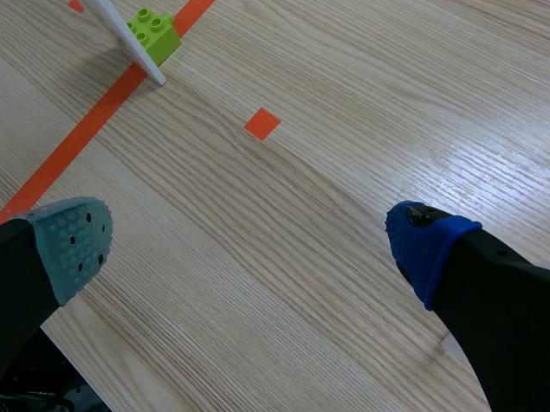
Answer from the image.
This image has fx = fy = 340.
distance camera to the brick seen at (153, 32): 0.26 m
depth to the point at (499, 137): 0.21 m
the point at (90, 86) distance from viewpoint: 0.28 m
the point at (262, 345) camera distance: 0.21 m
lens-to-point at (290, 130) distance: 0.24 m
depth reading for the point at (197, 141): 0.25 m
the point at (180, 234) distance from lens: 0.24 m
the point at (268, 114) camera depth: 0.25 m
